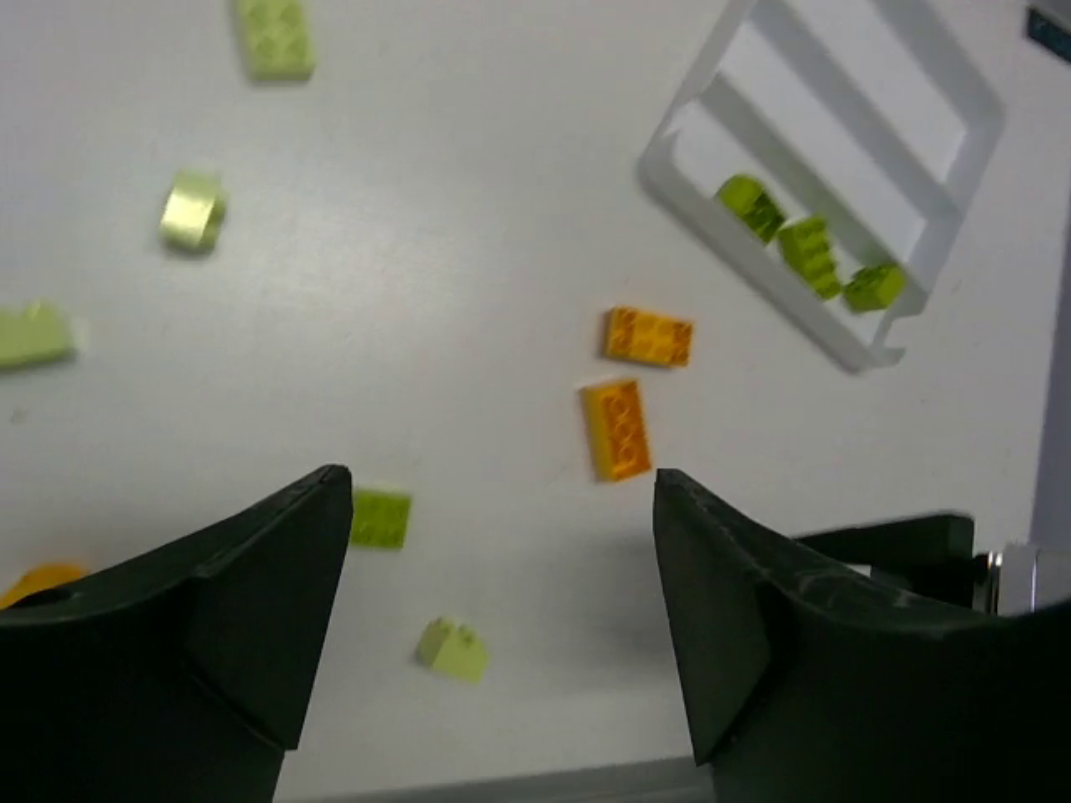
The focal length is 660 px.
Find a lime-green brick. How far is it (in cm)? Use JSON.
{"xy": [273, 29], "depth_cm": 33.6}
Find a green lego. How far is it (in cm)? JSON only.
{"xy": [452, 648], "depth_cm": 37.9}
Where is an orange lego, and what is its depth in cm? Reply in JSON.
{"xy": [614, 427], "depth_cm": 42.7}
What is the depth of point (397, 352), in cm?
38.7
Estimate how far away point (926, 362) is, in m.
0.580
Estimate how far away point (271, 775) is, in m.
0.106
